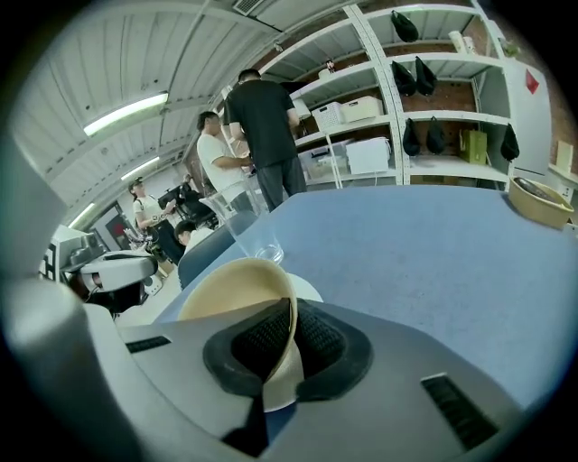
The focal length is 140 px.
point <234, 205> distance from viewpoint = 0.150 m
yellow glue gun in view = False
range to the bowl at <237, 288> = 0.132 m
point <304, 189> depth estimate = 1.145 m
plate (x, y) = <309, 290>
